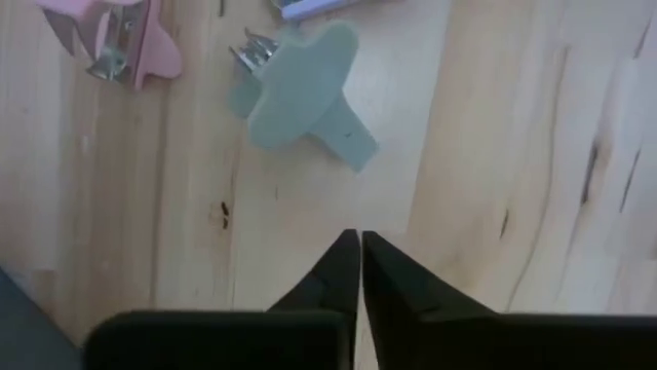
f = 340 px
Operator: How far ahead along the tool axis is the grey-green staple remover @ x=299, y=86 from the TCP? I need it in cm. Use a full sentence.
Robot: The remaining forward travel before the fingers are even with the grey-green staple remover @ x=299, y=86 is 3 centimetres.
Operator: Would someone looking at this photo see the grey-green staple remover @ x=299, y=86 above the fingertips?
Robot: Yes.
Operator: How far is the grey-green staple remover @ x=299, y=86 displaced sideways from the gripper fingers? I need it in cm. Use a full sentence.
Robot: The lateral shift required before the jaws line up with the grey-green staple remover @ x=299, y=86 is 2 centimetres left.
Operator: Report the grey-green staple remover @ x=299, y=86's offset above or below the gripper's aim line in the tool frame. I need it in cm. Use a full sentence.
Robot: The vertical component of the grey-green staple remover @ x=299, y=86's offset from the gripper axis, in the wrist image, is 5 centimetres up.
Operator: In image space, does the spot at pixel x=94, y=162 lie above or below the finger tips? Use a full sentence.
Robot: In the image, the spot at pixel x=94, y=162 is above the finger tips.
